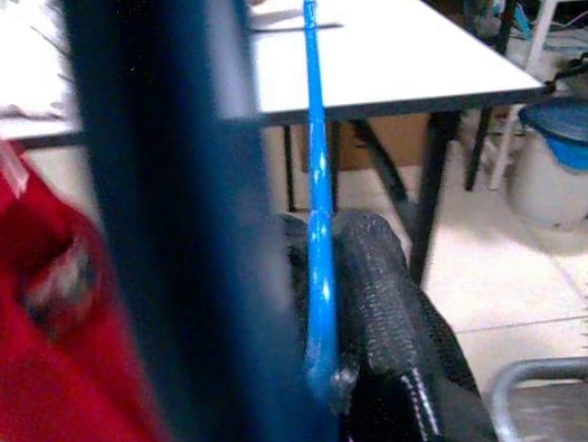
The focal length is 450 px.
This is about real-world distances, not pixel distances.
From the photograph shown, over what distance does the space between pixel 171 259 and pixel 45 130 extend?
1.358 ft

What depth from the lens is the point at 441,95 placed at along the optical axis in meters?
0.437

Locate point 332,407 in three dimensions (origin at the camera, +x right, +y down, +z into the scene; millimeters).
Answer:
(5, 25, 61)

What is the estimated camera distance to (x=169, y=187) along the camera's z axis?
0.051 meters

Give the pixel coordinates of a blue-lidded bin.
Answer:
[568, 154]

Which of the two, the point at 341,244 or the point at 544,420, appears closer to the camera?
the point at 341,244

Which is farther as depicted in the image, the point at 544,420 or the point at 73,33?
the point at 544,420

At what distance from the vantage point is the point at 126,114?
0.162 feet

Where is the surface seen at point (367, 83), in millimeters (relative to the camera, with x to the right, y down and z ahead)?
(75, -141, 459)

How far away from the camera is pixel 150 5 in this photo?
48 millimetres

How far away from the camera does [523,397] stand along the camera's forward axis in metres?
0.510

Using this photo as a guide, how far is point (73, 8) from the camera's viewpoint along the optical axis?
47 millimetres

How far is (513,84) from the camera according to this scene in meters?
0.461

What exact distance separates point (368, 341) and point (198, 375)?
0.072ft

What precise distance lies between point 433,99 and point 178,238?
43.0 centimetres

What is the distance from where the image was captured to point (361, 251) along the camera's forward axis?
0.071 metres

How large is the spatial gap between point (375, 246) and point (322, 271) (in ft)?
0.035

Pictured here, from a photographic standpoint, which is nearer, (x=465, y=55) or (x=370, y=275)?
(x=370, y=275)
